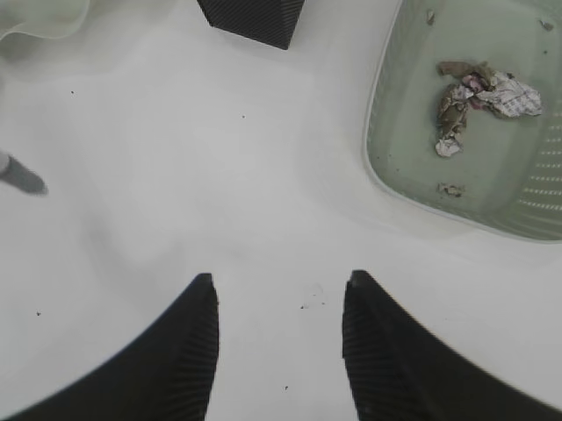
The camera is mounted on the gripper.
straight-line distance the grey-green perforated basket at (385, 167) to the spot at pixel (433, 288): 105 mm
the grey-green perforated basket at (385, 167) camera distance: 352 mm
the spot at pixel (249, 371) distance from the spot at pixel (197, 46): 277 mm
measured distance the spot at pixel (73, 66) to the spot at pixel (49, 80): 24 mm
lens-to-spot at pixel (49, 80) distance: 379 mm
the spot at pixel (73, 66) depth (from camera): 378 mm
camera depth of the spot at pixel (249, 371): 353 mm
